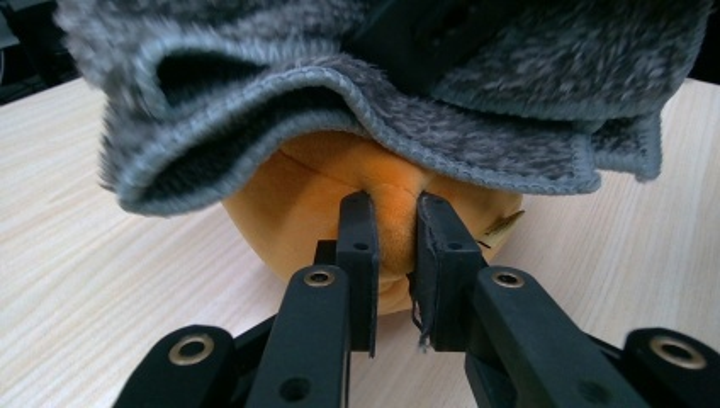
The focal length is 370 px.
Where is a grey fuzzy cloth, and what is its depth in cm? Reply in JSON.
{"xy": [510, 94], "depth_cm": 10.0}
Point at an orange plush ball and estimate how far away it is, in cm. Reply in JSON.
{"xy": [289, 204], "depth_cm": 10.3}
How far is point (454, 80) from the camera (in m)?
0.101
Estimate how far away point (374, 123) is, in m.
0.093
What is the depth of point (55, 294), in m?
0.186
